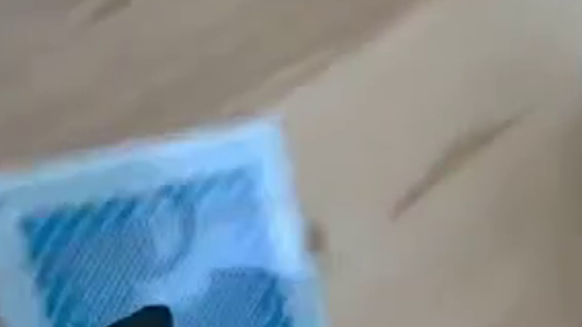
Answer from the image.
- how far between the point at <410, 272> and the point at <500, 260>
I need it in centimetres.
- about 3.0 centimetres
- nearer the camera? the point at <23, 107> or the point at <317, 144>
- the point at <23, 107>
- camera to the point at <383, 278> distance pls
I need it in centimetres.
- about 17.3 centimetres
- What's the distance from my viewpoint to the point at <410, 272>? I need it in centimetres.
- about 17.6 centimetres
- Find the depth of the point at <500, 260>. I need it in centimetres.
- about 18.7 centimetres
